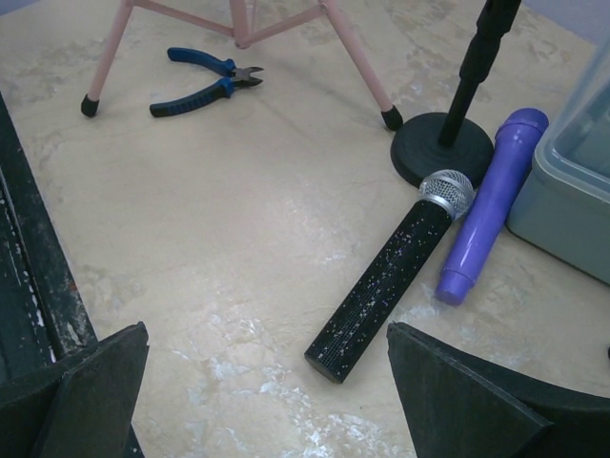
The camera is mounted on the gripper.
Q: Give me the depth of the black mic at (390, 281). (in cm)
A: 36 cm
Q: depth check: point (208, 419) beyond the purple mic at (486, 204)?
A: no
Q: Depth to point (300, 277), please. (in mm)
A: 404 mm
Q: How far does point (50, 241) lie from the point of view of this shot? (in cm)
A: 43 cm
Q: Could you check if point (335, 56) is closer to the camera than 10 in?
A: no
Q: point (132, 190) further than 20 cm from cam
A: yes
